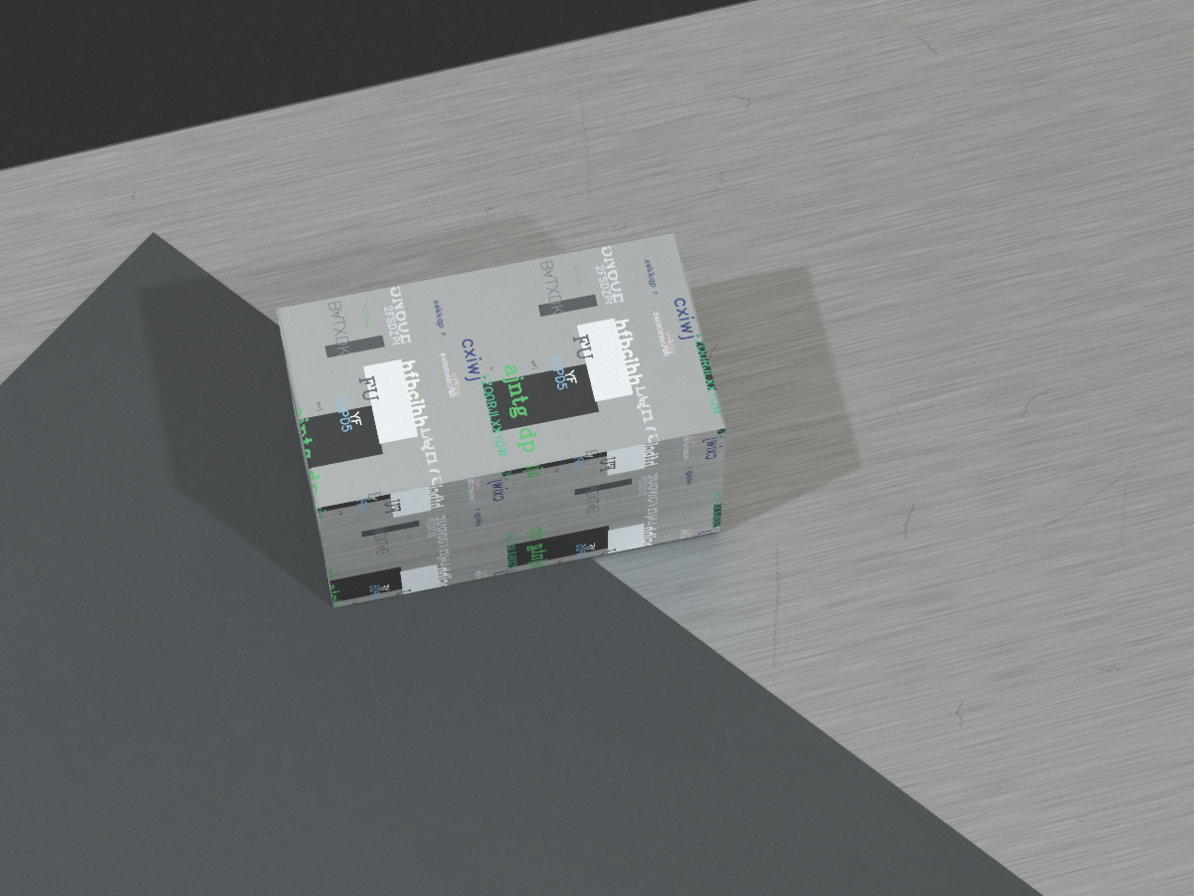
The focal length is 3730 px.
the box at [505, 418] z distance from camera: 110.9 centimeters
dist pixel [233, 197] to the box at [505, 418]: 16.9 centimeters
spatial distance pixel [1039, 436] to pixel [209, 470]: 26.4 centimeters
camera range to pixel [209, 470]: 118.4 centimeters
